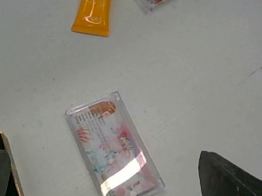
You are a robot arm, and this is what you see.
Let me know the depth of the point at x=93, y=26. About 426 mm from the camera.
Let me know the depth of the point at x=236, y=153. About 379 mm from the camera.
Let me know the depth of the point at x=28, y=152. About 363 mm from the camera.
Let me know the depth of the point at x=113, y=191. About 339 mm from the camera.
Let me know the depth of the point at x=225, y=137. About 386 mm from the camera.
